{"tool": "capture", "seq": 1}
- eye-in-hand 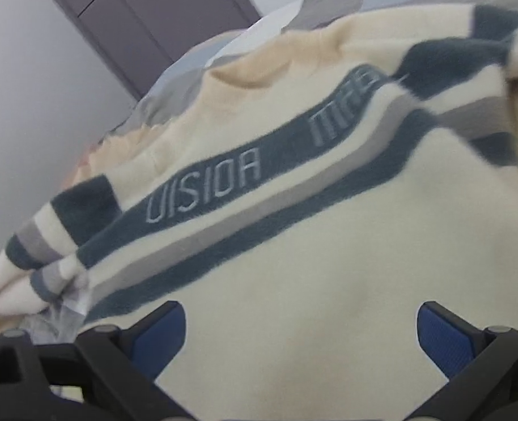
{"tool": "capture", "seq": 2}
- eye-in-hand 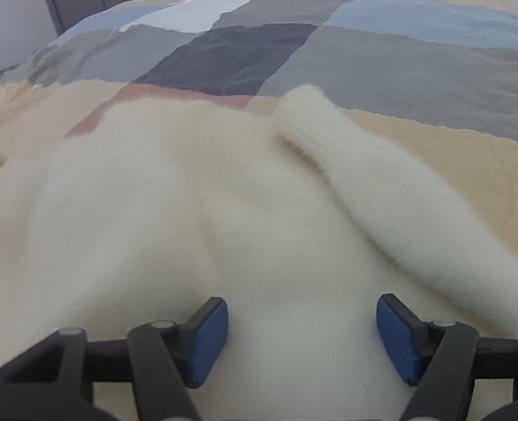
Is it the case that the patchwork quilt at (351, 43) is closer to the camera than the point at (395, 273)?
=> No
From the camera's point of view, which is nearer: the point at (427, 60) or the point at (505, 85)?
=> Between the point at (505, 85) and the point at (427, 60), the nearer to the camera turns out to be the point at (505, 85).
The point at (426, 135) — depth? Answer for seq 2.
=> Looking through the camera, the point at (426, 135) is about 27.4 cm away.
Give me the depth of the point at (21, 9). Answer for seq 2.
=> The distance between the lens and the point at (21, 9) is 156.1 cm.
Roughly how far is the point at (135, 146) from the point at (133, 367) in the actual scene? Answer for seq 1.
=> Going straight from the point at (135, 146) to the point at (133, 367) covers 82.9 cm.
